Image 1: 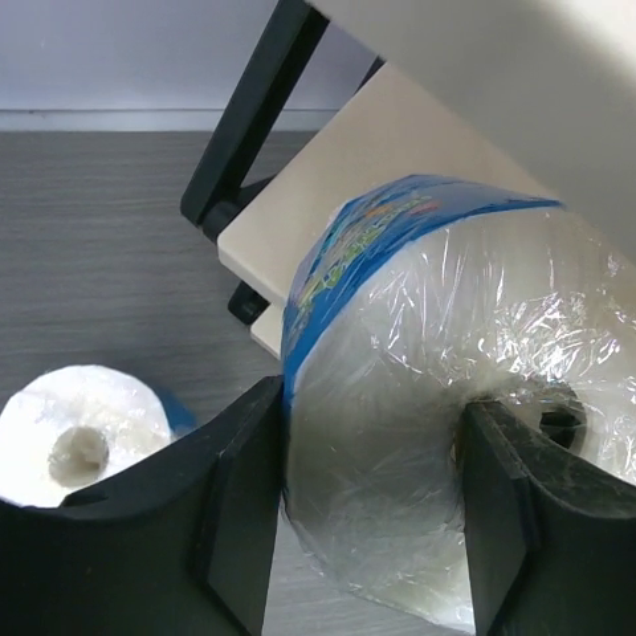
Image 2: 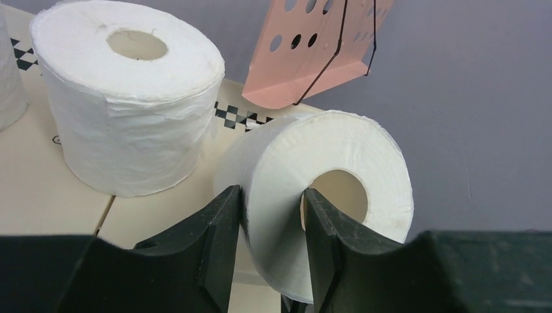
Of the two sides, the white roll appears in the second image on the left.
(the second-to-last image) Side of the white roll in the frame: left.
